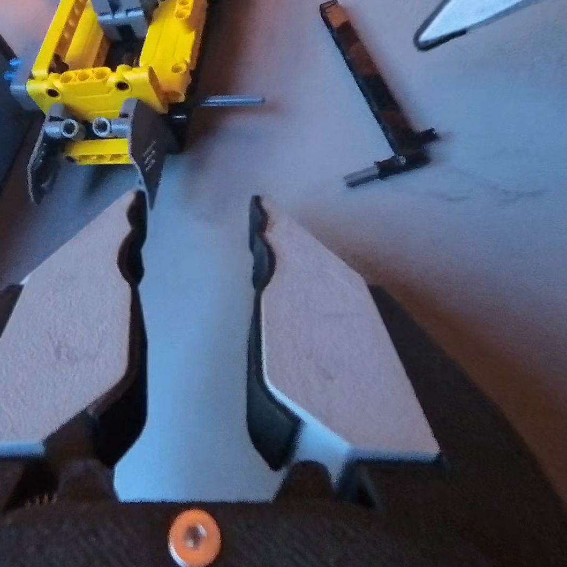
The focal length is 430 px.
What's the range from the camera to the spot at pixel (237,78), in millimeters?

Roughly 205mm from the viewpoint.

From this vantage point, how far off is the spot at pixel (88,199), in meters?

Looks like 0.191m.

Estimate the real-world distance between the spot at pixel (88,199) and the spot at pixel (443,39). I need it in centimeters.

That's roughly 15.9cm.

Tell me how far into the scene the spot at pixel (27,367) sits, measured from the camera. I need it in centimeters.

Approximately 7.0cm.

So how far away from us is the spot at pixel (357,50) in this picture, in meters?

Close to 0.196m.

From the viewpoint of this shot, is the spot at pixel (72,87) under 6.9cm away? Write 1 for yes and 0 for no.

0

